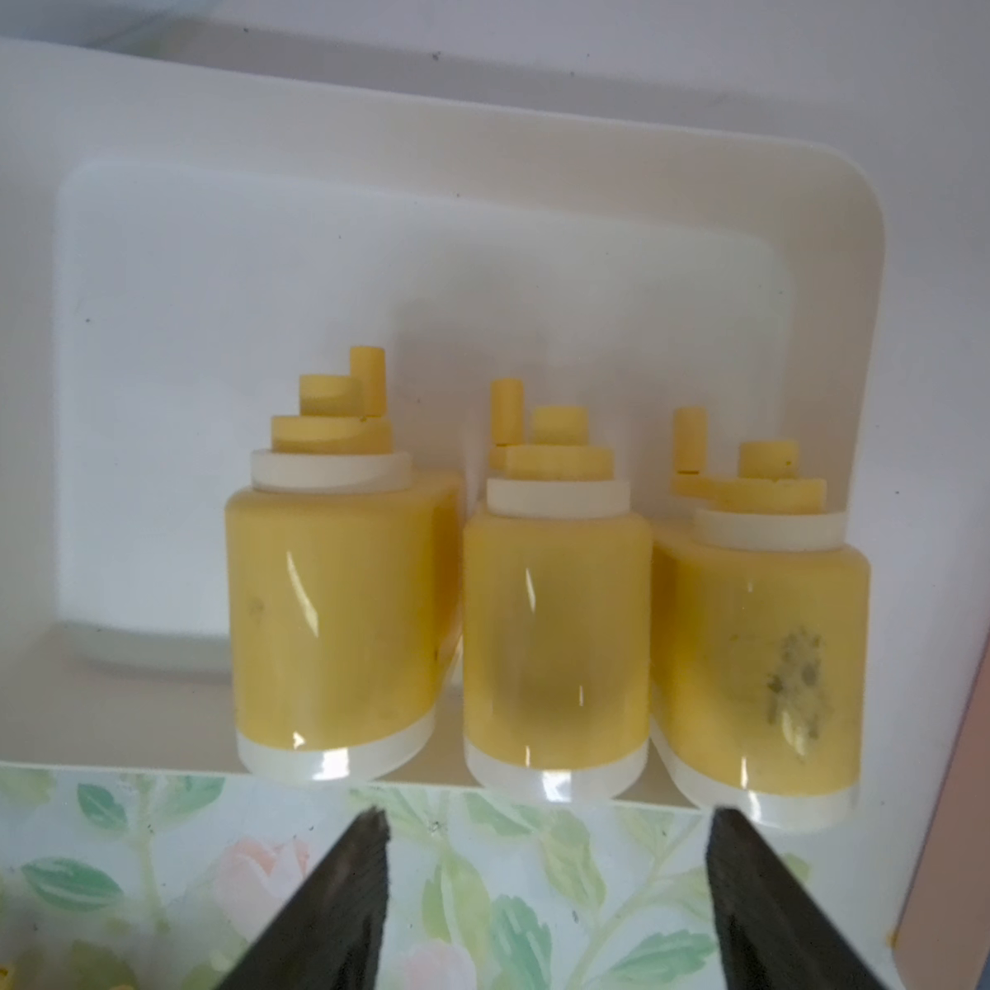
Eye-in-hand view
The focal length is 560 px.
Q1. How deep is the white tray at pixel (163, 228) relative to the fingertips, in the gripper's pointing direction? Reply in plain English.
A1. The remaining forward travel before the fingers are even with the white tray at pixel (163, 228) is 14.2 cm.

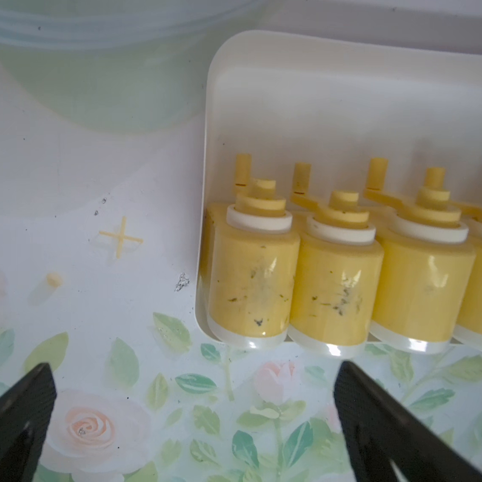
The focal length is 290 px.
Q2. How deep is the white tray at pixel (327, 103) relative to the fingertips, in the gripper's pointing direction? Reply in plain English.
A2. The remaining forward travel before the fingers are even with the white tray at pixel (327, 103) is 15.8 cm.

